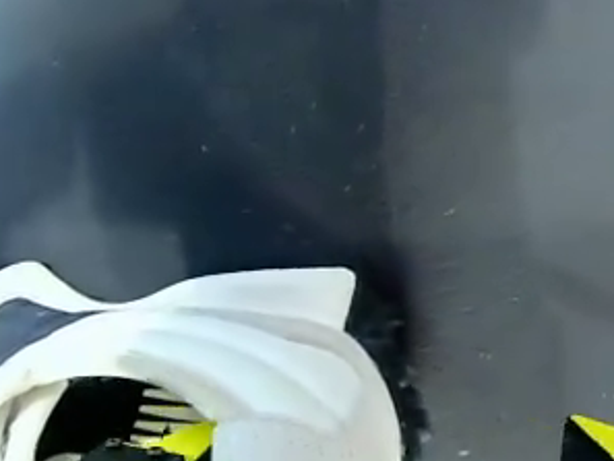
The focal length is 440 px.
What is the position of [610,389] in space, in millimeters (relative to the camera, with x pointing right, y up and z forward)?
(129, -70, 147)

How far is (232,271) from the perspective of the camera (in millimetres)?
174

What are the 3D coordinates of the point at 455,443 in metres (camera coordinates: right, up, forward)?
(0.059, -0.089, 0.159)

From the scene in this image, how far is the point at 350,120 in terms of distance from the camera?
0.546 feet

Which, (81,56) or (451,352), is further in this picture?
(81,56)

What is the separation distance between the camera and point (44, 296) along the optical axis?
0.187 meters

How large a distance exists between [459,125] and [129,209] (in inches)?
5.63

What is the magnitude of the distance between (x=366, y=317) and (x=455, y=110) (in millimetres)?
88

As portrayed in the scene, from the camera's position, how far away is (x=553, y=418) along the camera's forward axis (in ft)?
0.498

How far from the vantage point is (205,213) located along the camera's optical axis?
176mm

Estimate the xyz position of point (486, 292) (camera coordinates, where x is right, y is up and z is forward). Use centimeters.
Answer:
(6.9, -2.4, 15.7)

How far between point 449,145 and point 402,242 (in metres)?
0.042

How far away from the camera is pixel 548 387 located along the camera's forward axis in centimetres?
15.2

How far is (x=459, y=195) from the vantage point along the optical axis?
15.9 cm

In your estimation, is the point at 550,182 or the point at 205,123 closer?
the point at 550,182

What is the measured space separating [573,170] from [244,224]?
5.28 inches

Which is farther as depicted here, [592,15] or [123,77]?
[123,77]

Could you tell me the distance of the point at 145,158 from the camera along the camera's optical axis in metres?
0.181

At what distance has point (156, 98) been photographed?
7.12 inches

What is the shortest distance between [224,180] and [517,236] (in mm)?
119

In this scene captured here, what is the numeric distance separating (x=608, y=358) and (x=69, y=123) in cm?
27.2
